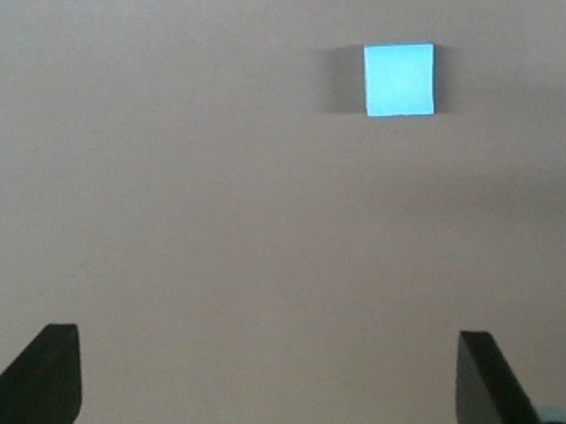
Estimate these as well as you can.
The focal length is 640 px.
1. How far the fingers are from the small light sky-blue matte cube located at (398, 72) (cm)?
41.9 centimeters
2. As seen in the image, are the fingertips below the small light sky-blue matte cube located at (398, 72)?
yes
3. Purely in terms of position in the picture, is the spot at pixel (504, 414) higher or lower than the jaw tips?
lower
